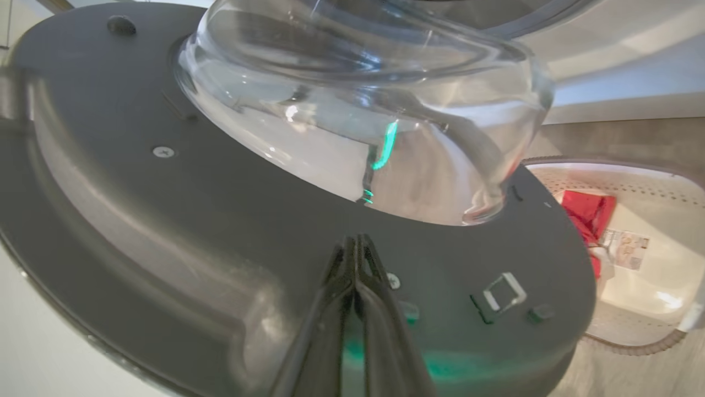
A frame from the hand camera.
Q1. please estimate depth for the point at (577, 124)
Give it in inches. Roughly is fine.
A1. 20

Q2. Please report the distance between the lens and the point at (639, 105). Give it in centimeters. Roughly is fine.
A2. 37

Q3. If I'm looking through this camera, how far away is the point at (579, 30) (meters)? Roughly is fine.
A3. 0.27

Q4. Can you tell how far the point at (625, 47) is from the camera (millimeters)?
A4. 265

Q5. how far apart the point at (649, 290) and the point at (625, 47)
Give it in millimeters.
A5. 356

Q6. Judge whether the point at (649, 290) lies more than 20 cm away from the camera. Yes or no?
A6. Yes.

